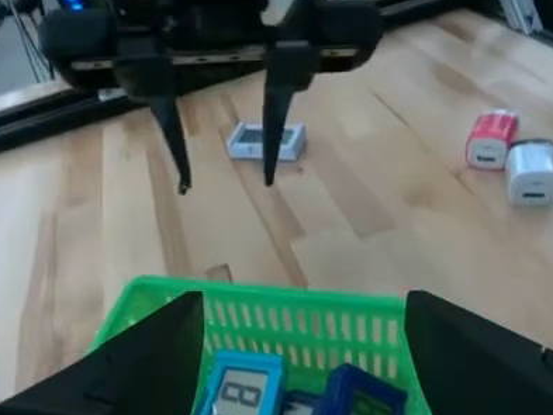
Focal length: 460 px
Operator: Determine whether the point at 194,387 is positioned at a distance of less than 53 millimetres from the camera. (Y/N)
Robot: N
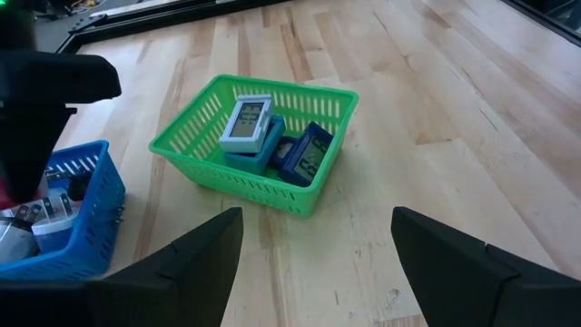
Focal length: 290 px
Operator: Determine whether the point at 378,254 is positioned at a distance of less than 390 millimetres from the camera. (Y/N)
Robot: Y
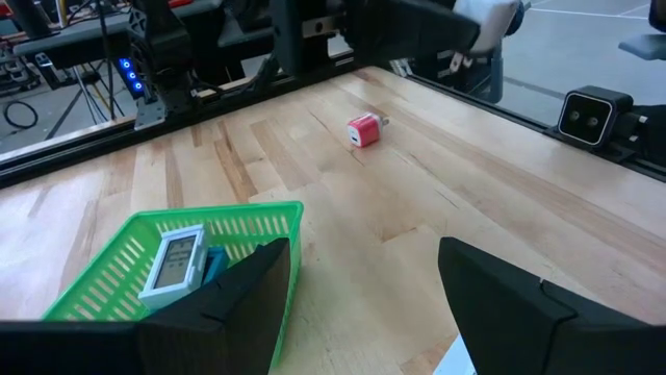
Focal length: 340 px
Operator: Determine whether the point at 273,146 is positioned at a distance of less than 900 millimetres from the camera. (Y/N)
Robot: Y
